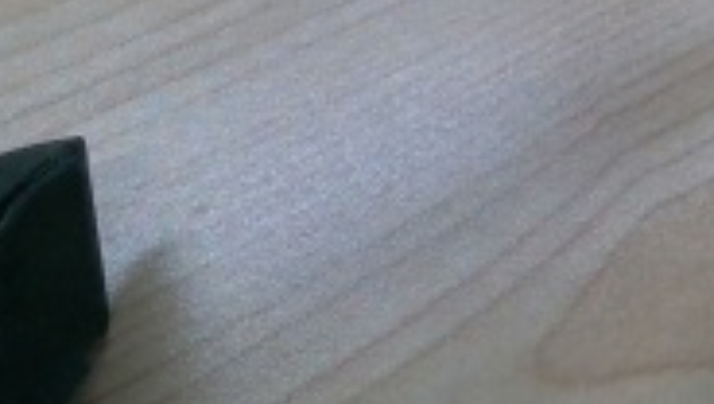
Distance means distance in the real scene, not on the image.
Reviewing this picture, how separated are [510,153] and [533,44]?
0.65 inches

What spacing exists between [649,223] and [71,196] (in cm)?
6.6

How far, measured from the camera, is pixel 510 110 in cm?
10.9

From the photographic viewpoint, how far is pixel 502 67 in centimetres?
11.1

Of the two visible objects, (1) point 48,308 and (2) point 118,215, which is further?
(2) point 118,215

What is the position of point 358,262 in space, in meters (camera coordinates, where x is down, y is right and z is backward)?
(0.007, 0.000, -0.104)

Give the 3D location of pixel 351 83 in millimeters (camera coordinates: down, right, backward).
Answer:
(-16, -1, -112)

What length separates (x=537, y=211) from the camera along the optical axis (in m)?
0.10

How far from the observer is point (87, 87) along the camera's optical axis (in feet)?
0.38

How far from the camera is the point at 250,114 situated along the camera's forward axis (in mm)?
111

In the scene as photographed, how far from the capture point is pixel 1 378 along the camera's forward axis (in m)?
0.07

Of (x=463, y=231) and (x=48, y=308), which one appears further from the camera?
(x=463, y=231)

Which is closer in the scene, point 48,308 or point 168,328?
point 48,308

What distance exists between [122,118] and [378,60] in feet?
0.11

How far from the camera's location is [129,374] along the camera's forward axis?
0.332ft

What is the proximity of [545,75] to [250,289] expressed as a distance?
47 millimetres

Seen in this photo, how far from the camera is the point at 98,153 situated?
11.1cm

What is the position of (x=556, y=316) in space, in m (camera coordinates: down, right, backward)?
(0.013, 0.024, -0.099)

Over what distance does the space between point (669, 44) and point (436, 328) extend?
0.164 feet

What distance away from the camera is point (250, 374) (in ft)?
0.33

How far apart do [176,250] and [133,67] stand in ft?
0.09
